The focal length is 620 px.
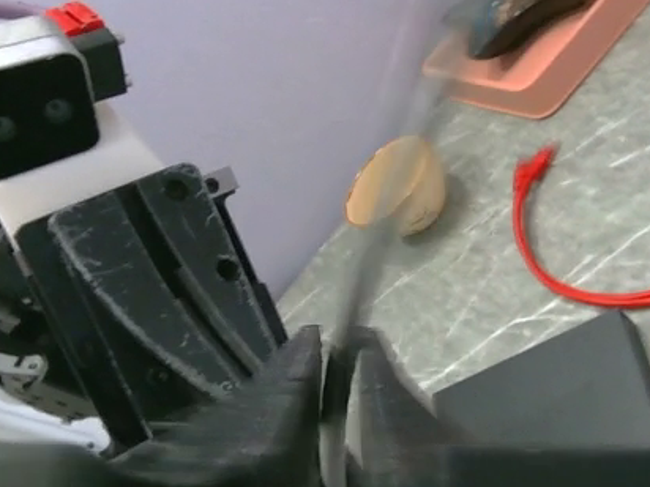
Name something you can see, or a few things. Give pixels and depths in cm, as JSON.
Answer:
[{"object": "box", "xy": [554, 379], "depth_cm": 40.2}]

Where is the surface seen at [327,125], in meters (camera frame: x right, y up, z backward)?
(0.004, 0.148, -0.784)

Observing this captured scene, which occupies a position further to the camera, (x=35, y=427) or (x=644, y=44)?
(x=644, y=44)

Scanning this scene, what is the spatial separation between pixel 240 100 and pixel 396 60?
201 millimetres

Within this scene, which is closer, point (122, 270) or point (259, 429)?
point (259, 429)

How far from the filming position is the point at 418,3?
2.508 ft

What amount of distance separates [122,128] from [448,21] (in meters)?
0.645

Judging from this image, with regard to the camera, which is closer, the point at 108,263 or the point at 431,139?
the point at 108,263

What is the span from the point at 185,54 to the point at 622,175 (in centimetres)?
48.2

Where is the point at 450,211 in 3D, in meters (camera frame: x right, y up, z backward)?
(0.128, 0.032, -0.630)

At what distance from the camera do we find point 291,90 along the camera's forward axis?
0.757 meters

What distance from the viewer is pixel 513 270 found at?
51.9 centimetres

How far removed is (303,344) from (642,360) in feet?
1.025

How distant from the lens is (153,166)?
223 millimetres

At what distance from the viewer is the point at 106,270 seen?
19.2cm

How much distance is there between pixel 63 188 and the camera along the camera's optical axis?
211 mm

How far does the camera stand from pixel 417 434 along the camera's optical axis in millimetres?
82

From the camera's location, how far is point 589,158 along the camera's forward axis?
0.520 meters
